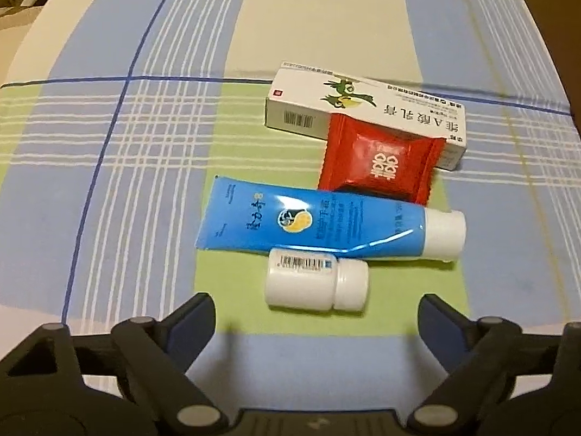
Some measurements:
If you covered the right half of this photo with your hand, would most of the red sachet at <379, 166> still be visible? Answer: no
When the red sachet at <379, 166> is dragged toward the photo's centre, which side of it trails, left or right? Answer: right
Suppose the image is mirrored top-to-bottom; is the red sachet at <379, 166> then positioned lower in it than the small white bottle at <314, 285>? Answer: yes
